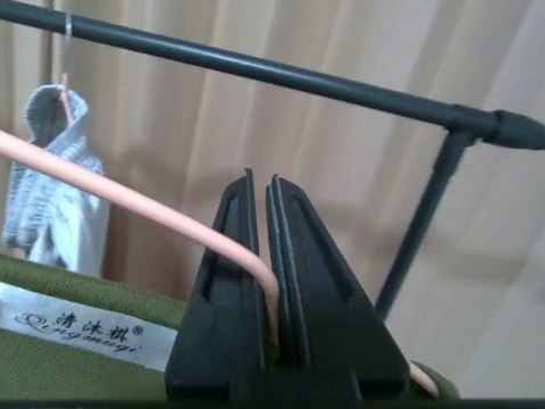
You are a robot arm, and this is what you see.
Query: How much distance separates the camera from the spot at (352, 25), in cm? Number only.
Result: 66.5
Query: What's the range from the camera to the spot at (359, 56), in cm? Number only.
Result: 68.7
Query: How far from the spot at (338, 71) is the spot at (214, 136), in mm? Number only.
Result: 263
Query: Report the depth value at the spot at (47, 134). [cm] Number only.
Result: 47.8
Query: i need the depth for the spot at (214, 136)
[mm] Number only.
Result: 727
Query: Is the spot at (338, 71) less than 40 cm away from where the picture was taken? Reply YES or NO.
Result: NO
